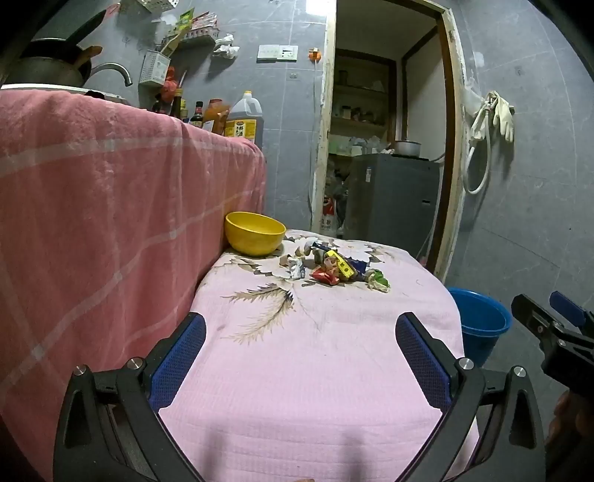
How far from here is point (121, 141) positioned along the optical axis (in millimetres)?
118

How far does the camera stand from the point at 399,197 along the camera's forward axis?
129.3 cm

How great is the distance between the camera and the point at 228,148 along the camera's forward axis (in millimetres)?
384

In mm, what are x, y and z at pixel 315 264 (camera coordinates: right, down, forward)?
(35, 30, 463)

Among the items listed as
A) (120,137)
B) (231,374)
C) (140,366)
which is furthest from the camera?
(231,374)

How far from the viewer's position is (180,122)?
20.4cm

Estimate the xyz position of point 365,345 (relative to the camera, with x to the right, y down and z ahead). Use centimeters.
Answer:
(8.4, 12.0, 26.0)

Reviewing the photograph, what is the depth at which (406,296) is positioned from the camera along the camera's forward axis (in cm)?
35.8

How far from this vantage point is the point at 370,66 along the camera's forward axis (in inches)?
67.10

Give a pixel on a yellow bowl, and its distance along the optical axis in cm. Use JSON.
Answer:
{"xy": [254, 233], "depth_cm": 44.1}

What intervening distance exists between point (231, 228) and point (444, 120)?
158.1 cm

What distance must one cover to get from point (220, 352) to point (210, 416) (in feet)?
0.275

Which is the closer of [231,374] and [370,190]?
[231,374]

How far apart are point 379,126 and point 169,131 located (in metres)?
2.280

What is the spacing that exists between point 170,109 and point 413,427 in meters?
1.046

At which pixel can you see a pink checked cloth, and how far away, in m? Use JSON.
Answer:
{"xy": [111, 193], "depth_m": 0.123}

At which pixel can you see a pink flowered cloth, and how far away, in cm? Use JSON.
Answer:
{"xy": [316, 352], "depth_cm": 24.7}

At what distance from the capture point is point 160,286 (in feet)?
0.755

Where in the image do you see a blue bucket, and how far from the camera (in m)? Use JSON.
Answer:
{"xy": [480, 322], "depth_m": 0.505}

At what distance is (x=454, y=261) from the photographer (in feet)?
3.364

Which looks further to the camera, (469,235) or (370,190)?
(370,190)
